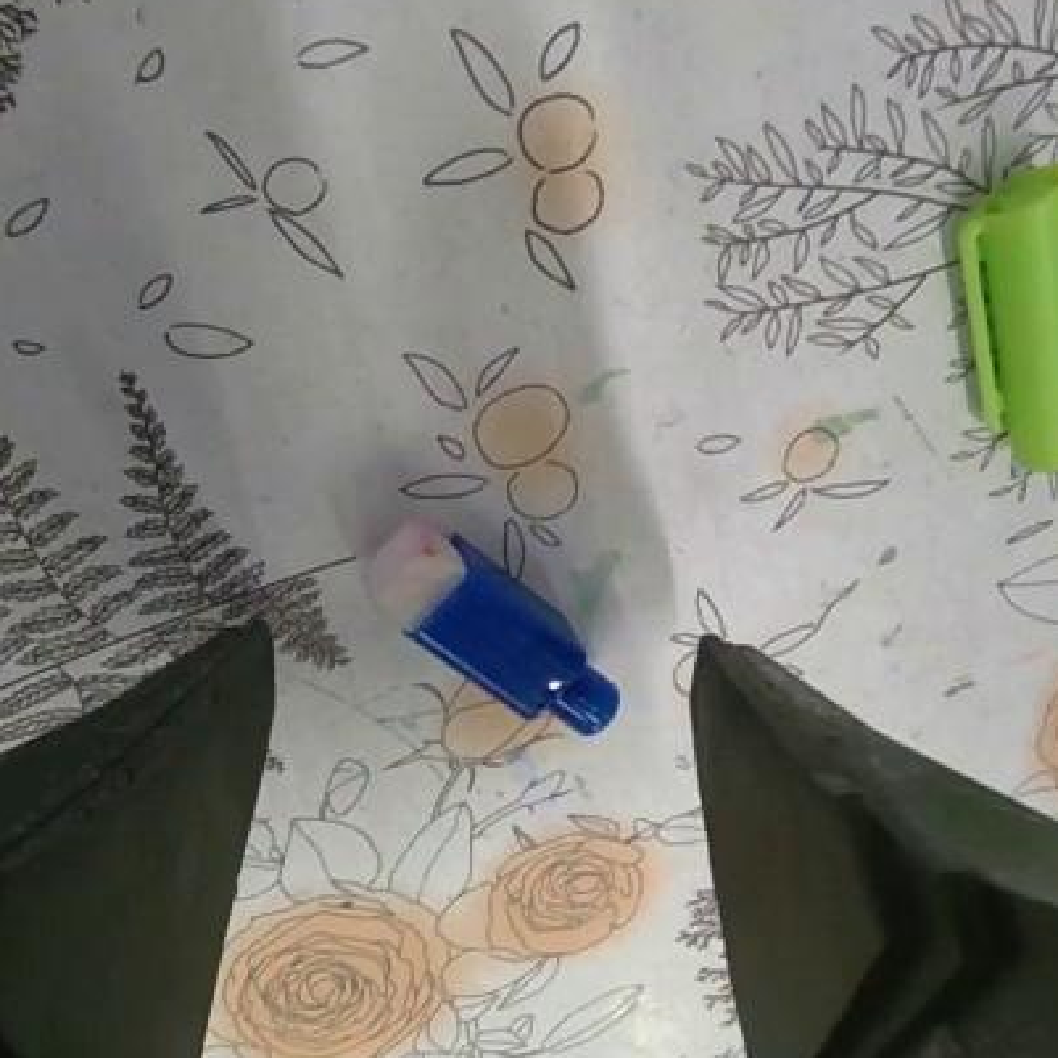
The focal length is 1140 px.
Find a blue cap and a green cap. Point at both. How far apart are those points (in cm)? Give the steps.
Blue cap: pixel (492, 629), depth ~ 14.8 cm
Green cap: pixel (1027, 317), depth ~ 14.9 cm
Gap in the image plane ~ 8.2 cm
Depth gap = 14.9 - 14.8 = 0.1 cm
Distance = sqrt(gap in the image plane**2 + depth gap**2) = sqrt(8.2**2 + 0.1**2) = 8.2 cm
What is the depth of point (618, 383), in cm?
14.9
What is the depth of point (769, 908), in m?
0.109
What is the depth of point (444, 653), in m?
0.148
